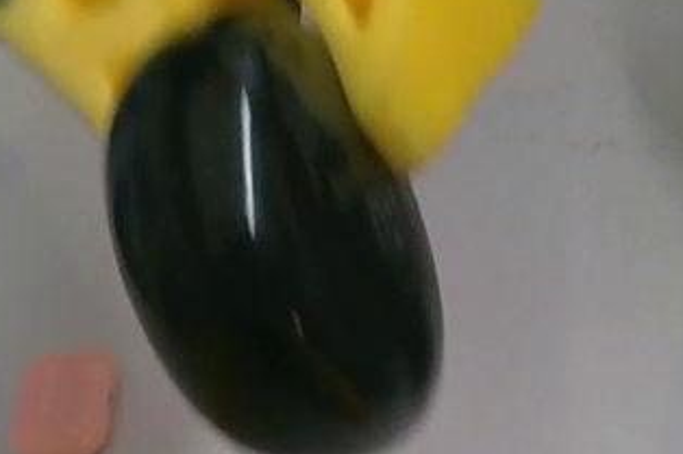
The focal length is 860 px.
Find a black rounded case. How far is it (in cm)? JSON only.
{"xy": [268, 244], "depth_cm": 7.2}
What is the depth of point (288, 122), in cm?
7.6
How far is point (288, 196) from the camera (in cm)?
7.3
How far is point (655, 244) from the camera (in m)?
0.40
